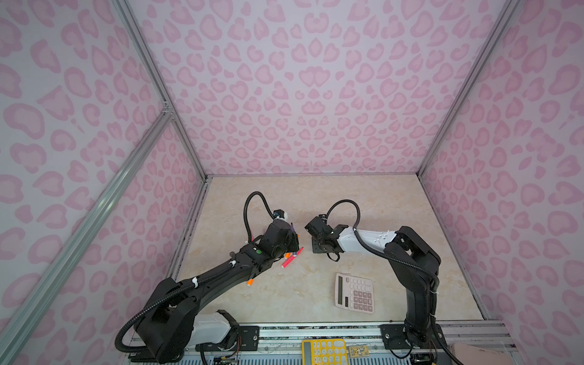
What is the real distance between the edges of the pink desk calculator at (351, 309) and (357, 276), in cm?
11.6
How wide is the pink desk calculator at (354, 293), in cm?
14.7
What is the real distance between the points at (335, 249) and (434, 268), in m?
0.268
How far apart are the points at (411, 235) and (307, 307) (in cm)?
47.8
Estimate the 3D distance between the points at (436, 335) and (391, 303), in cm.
22.1
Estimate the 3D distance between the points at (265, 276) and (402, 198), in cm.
75.4
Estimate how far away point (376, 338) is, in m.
0.759
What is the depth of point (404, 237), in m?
0.563
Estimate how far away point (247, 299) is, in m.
0.834
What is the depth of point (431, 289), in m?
0.555
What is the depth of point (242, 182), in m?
1.220
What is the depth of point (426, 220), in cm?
105.1
